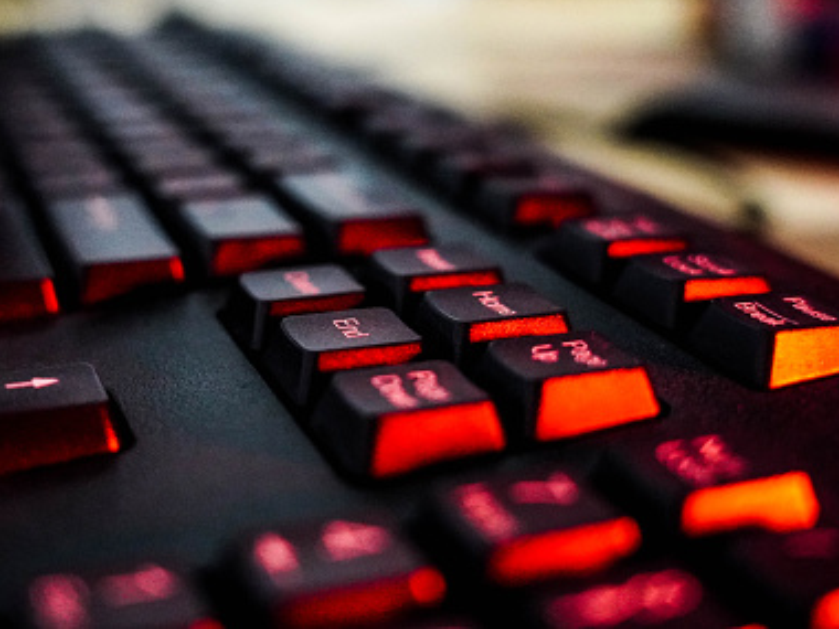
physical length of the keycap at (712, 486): 2.0 centimetres
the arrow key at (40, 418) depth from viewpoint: 15.8 centimetres
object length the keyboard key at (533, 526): 1.9 centimetres
